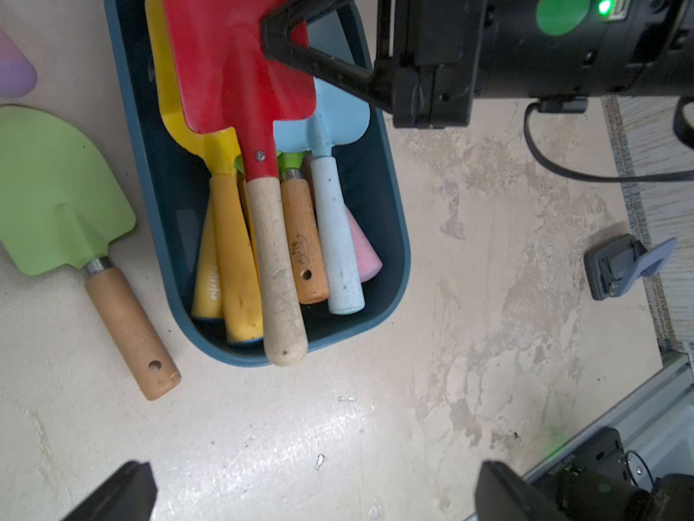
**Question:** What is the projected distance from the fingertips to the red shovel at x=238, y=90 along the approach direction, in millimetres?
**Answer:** 131 millimetres

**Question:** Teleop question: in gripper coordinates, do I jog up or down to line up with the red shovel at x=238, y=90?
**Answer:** Up

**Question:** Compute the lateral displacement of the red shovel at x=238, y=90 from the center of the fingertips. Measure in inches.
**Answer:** Left: 1.5 inches

